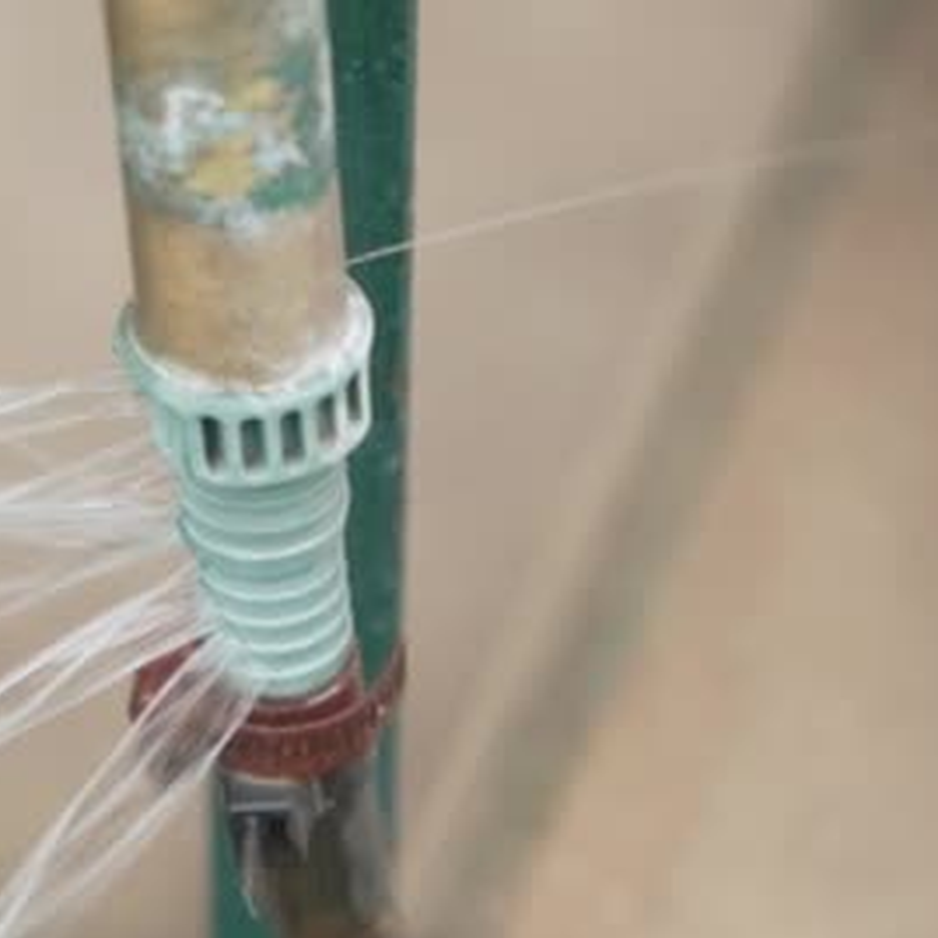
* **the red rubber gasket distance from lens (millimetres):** 577
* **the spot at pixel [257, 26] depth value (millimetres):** 482
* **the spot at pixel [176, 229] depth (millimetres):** 500
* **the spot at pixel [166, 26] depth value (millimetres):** 482
